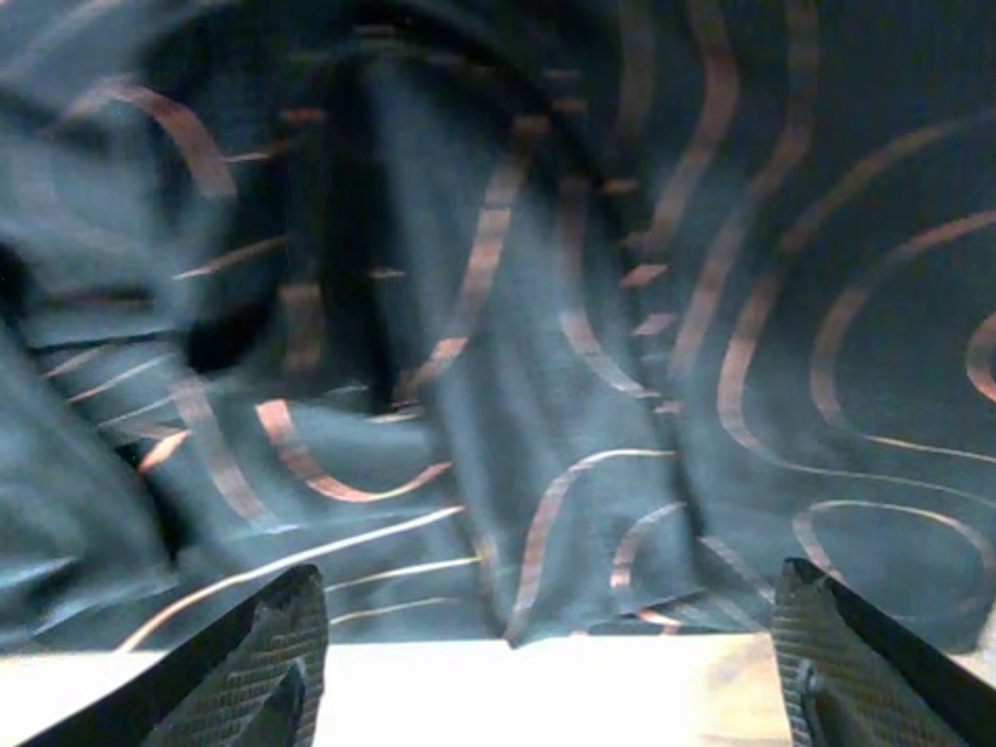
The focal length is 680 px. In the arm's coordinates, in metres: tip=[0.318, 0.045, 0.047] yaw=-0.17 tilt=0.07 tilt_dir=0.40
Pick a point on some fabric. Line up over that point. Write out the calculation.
Fabric: at (540, 310)
Going straight down, the gripper lands at: (531, 424)
Error right in the picture ≈ 0.001 m
Error up in the picture ≈ 0.028 m
Picture right, in the arm's axes = (cos(yaw), sin(yaw)) = (cos(-0.17), sin(-0.17)) = (0.986, -0.169)
Picture up, in the arm's axes = (-sin(yaw), cos(yaw)) = (0.169, 0.986)
Move = error right × picture right + error up × picture up = 0.001 × (0.986, -0.169) + 0.028 × (0.169, 0.986) = (0.006, 0.027) m
Target = tip + move = (0.318, 0.045) + (0.006, 0.027) = (0.324, 0.072) m
Length of the move = √(0.006² + 0.027²) = 0.028 m
Lined up before the move (within 0.02 m)? 0.028 ≥ 0.02, so no
